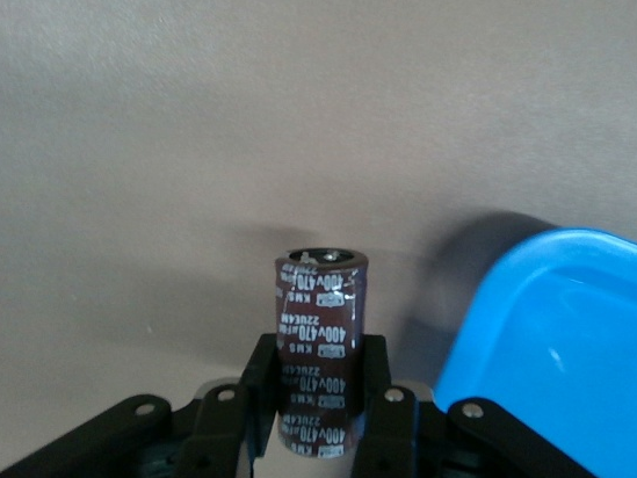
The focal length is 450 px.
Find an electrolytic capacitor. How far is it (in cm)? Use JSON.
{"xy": [318, 350], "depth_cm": 13.1}
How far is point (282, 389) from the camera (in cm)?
13.7
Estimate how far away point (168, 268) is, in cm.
18.1
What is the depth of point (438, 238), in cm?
18.5
